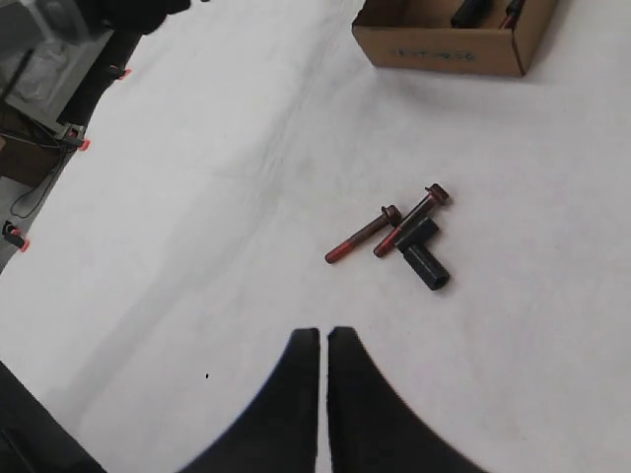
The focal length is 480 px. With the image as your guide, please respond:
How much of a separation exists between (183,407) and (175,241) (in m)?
0.178

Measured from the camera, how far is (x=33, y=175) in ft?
7.820

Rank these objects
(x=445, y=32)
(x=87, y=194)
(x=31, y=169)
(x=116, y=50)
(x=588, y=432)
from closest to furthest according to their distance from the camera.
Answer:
(x=588, y=432) < (x=445, y=32) < (x=87, y=194) < (x=31, y=169) < (x=116, y=50)

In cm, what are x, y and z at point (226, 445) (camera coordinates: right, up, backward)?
(-1.4, -3.4, -7.2)

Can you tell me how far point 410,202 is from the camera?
400 mm

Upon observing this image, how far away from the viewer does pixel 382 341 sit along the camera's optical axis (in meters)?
0.363

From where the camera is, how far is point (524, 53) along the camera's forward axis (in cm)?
37.8

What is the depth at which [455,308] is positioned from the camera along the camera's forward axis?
1.133ft

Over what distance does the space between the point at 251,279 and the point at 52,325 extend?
0.973ft

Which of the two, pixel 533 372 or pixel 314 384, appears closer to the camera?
pixel 314 384

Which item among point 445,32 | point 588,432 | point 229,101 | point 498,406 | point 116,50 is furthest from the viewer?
point 116,50

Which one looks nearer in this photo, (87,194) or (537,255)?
(537,255)

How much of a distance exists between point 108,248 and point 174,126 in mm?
174

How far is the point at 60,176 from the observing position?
0.735 metres

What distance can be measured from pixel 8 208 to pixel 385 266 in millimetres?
2735

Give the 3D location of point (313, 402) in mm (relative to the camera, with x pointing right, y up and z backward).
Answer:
(-1, -34, -90)

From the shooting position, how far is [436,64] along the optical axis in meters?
0.435

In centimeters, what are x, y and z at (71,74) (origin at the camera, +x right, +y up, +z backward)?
(-122.3, 69.8, -241.1)

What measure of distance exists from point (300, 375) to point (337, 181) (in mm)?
363

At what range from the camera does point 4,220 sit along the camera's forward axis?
252.3 centimetres

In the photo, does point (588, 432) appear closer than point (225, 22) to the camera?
Yes

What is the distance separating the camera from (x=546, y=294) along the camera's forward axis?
0.318 m

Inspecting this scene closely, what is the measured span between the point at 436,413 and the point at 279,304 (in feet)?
0.528
